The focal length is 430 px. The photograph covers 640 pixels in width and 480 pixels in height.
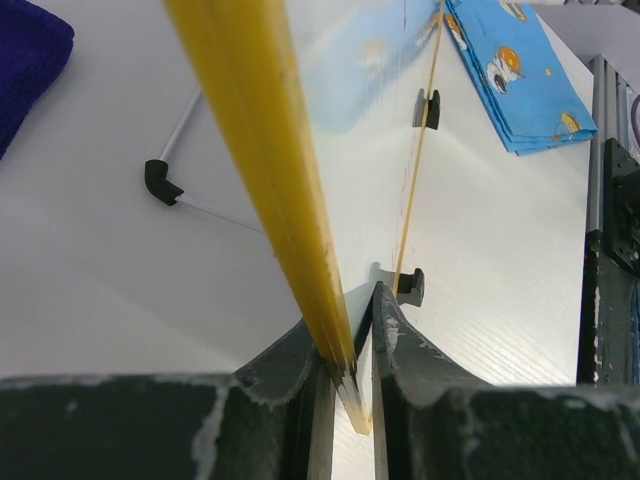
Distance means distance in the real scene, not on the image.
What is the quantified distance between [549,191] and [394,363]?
1.368ft

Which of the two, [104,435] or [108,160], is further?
[108,160]

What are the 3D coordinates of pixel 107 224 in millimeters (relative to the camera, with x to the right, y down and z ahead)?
(-101, -7, 216)

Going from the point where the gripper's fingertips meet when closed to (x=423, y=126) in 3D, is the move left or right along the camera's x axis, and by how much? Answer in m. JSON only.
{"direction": "right", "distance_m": 0.076}

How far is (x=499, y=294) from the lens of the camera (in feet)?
1.084

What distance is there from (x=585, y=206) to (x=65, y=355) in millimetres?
486

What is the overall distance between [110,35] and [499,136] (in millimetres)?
338

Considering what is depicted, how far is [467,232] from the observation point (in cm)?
33.9

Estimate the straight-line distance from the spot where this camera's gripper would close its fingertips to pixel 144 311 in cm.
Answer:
11.2

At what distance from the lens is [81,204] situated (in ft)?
0.704

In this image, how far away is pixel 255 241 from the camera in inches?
9.79

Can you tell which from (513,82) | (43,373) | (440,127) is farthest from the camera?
(513,82)

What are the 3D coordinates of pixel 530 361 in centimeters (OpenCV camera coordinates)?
(16.4, 9.4, 32.1)

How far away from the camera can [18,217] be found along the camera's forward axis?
0.658 ft

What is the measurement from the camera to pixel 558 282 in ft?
1.234

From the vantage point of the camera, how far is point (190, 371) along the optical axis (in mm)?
209

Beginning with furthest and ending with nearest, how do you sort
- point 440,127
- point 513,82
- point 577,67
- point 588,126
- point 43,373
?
point 577,67, point 588,126, point 513,82, point 440,127, point 43,373

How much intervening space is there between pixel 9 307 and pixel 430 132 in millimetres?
307

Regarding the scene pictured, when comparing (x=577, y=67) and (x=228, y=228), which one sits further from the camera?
(x=577, y=67)

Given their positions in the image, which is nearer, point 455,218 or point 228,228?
point 228,228

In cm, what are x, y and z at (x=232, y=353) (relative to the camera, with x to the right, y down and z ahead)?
(-4.3, 5.7, 22.0)

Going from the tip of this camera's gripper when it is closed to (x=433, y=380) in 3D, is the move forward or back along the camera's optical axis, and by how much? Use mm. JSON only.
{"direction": "back", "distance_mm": 79}

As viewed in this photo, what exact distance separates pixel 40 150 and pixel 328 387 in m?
0.193

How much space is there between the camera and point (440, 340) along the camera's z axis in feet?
0.936

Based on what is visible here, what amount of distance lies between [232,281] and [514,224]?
264mm

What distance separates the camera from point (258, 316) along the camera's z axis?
234 mm

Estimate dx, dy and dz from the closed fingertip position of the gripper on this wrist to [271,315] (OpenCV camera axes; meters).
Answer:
(-0.037, 0.022, 0.089)
